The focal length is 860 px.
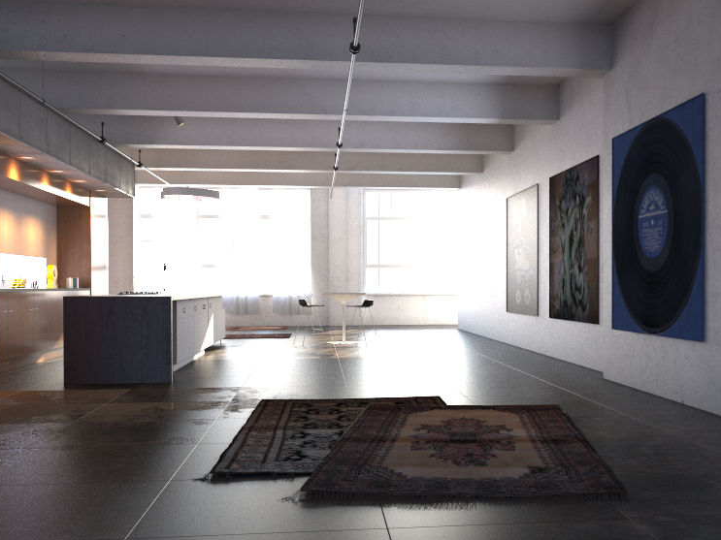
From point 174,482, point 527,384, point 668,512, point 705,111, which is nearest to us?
point 668,512

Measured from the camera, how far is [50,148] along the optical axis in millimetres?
11318

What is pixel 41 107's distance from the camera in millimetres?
10951

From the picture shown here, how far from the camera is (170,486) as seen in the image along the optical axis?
15.2 feet

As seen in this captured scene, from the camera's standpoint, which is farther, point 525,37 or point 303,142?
point 303,142

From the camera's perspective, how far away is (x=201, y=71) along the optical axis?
39.0ft

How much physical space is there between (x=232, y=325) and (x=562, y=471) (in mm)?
19284

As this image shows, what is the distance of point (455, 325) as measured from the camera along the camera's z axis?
2326cm

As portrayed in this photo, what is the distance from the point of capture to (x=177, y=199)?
629 inches

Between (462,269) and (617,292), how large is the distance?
1154 cm

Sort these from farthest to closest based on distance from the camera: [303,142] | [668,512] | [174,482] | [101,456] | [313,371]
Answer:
[303,142] → [313,371] → [101,456] → [174,482] → [668,512]

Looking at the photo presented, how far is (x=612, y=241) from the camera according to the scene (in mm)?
9329

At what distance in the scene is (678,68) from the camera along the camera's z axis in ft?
25.1

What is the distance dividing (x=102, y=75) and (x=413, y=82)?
423 centimetres

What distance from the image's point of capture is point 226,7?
361 inches

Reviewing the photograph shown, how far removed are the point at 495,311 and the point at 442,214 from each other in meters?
7.60

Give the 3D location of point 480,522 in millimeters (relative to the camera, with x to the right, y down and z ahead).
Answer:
(539, 1132, 3792)

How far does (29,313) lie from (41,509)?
27.2 feet

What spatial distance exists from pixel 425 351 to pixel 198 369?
13.7 feet

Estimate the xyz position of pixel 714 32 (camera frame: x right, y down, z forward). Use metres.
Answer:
(2.92, -1.96, 6.94)

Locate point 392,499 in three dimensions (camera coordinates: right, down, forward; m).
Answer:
(0.16, 1.14, 4.23)

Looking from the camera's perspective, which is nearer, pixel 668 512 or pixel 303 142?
pixel 668 512

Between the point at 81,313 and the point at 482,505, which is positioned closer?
the point at 482,505
